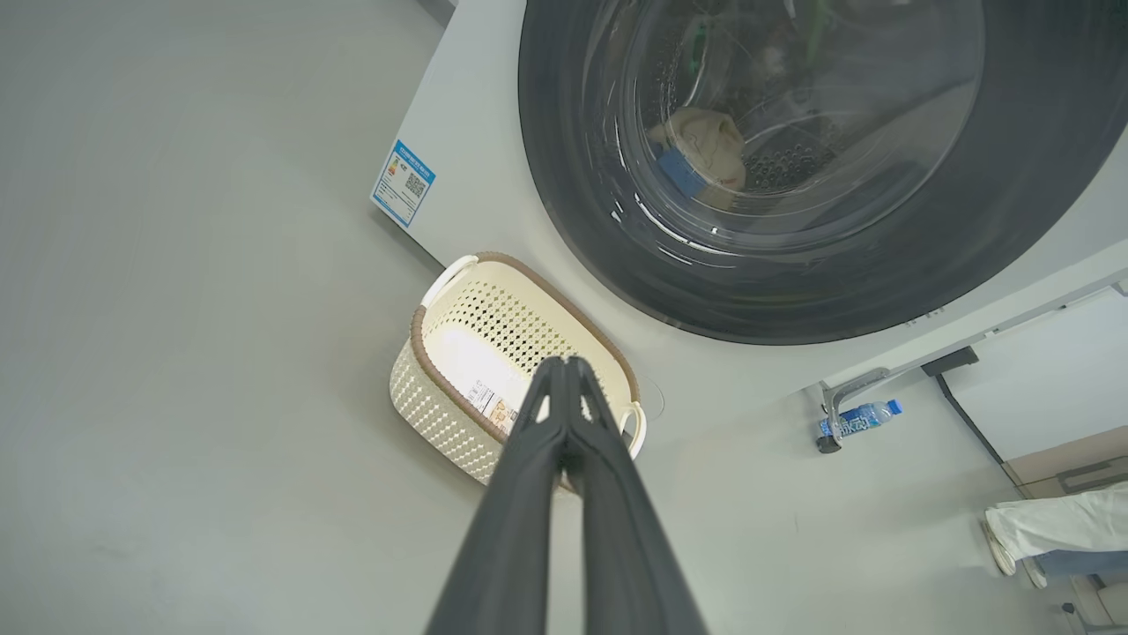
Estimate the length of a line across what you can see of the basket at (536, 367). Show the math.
Actual span: about 24.4 cm
Opposite edges: (454, 461), (583, 314)
Apparent span = sqrt((583 - 454)^2 + (461 - 314)^2) = 196 px
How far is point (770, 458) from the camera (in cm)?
96.5
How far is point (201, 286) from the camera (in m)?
0.44
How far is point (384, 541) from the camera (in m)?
0.41
